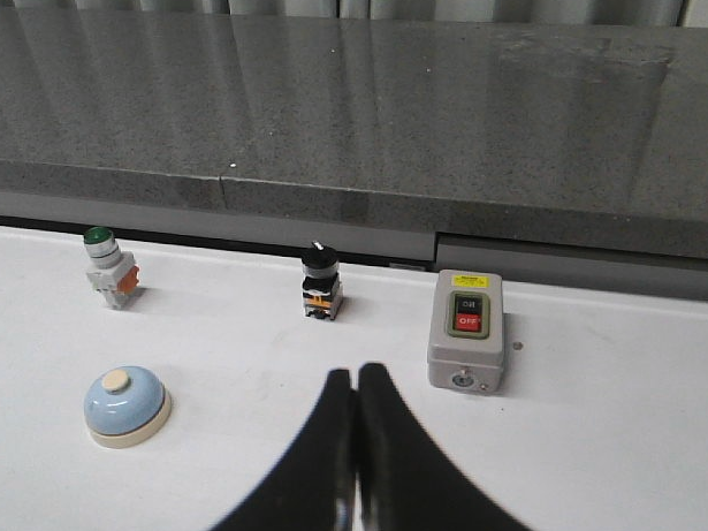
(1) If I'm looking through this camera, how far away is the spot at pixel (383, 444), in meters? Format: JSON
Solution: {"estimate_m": 0.083}
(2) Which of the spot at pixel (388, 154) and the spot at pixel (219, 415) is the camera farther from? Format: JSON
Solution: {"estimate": "spot at pixel (388, 154)"}
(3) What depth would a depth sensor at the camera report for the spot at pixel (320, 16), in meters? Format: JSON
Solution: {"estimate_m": 1.064}
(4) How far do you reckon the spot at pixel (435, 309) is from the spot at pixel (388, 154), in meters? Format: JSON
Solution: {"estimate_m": 0.202}
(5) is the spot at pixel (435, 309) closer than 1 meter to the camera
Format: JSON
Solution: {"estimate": true}
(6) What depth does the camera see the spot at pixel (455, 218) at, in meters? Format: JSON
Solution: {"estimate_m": 0.541}
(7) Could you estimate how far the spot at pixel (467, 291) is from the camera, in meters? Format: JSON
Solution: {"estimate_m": 0.487}
